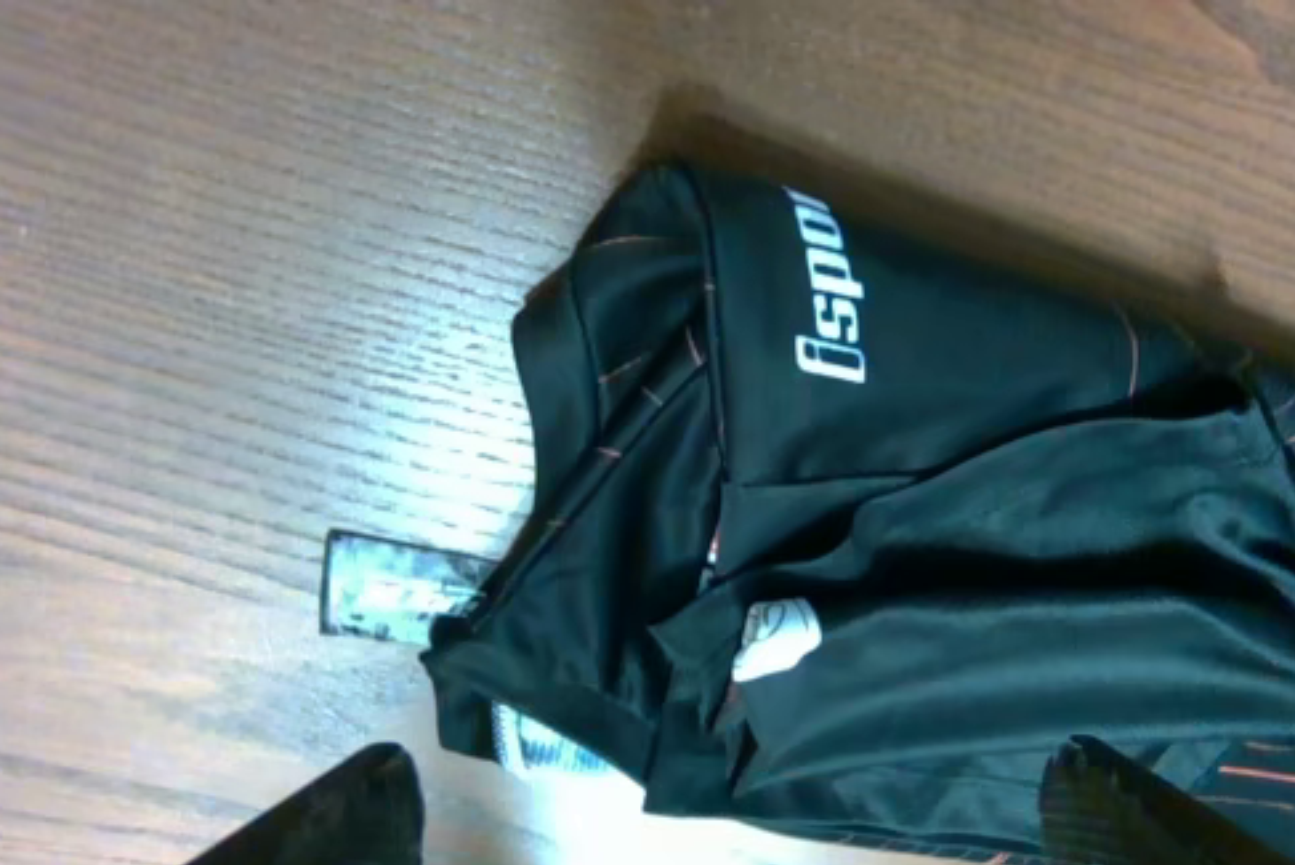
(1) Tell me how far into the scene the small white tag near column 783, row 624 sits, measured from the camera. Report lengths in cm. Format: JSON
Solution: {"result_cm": 20.3}
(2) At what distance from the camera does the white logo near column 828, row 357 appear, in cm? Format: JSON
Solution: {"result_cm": 17.6}
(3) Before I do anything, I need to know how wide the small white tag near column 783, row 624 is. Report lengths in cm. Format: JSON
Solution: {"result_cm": 1.9}
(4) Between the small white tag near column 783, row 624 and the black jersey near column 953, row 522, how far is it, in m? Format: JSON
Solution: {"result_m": 0.047}
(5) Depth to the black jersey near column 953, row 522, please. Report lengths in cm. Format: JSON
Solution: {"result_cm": 20.7}
